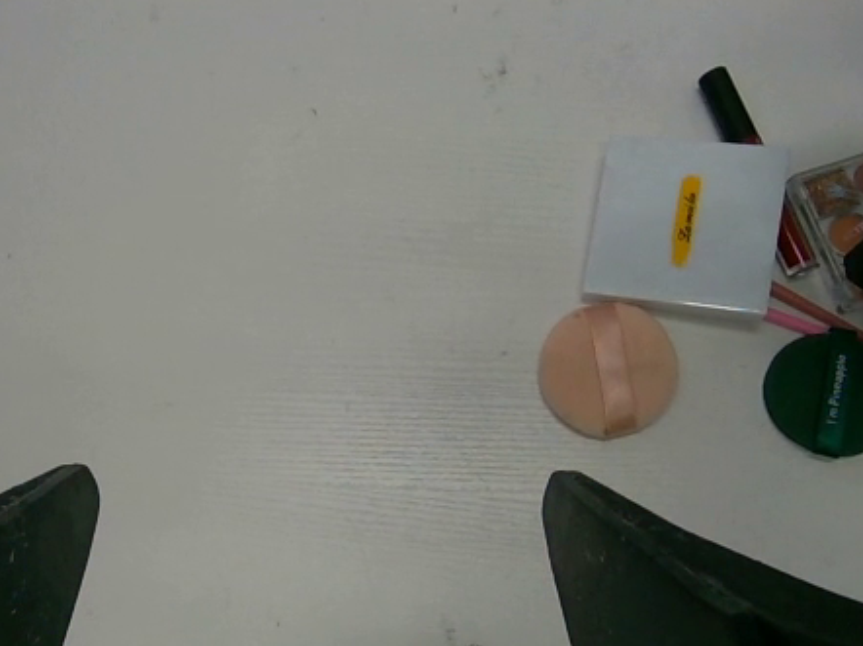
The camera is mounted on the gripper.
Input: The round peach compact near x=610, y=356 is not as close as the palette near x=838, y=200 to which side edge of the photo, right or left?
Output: right
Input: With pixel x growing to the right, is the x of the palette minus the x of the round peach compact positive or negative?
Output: positive
